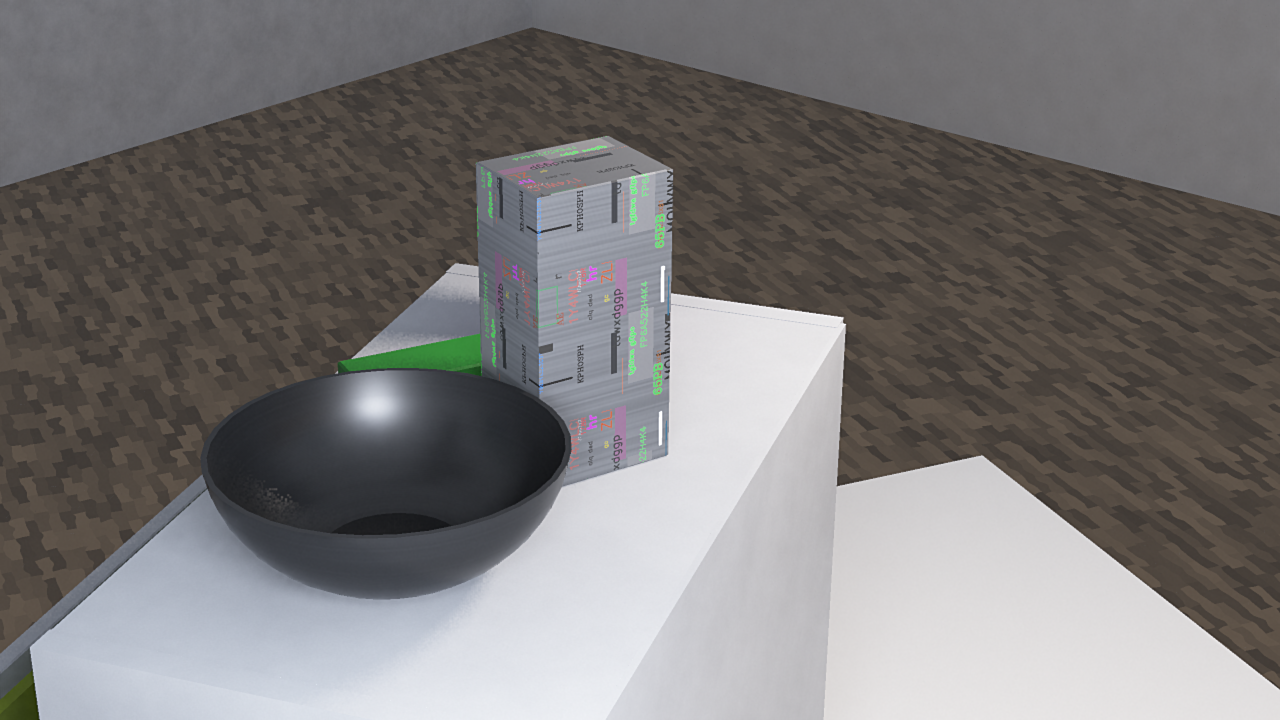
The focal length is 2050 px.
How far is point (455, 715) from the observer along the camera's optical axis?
0.89 meters

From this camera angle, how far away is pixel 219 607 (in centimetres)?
96.7

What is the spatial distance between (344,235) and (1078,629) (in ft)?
9.27

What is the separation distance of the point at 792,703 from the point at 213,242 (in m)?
3.22

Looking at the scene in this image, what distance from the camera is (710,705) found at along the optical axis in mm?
1072

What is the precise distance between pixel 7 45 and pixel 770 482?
376.4 cm

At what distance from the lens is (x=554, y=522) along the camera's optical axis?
41.07 inches

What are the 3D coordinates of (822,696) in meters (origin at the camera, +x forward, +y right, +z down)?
(1.380, 0.123, 0.226)

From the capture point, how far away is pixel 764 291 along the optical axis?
4102 mm

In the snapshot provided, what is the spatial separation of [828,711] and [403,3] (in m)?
4.03

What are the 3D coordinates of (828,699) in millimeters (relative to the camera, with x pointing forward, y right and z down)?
(1664, 153, 275)

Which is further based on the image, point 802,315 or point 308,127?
point 308,127

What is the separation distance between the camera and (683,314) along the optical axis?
128.3 cm

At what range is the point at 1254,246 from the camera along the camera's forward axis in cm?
434.5

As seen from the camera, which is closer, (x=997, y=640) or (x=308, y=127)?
(x=997, y=640)

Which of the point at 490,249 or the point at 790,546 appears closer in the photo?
the point at 490,249

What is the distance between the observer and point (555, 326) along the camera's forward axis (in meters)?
1.04
